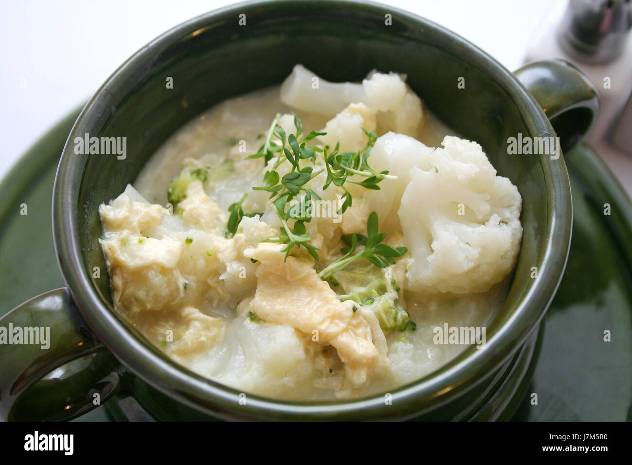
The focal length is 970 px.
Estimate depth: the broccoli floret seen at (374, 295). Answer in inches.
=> roughly 8 inches
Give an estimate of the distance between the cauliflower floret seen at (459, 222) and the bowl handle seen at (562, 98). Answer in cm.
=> roughly 4 centimetres
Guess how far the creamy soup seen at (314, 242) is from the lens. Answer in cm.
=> roughly 21 centimetres
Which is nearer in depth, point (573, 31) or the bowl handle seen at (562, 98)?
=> the bowl handle seen at (562, 98)
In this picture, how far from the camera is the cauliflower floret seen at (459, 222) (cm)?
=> roughly 21 centimetres
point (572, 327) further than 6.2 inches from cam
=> yes
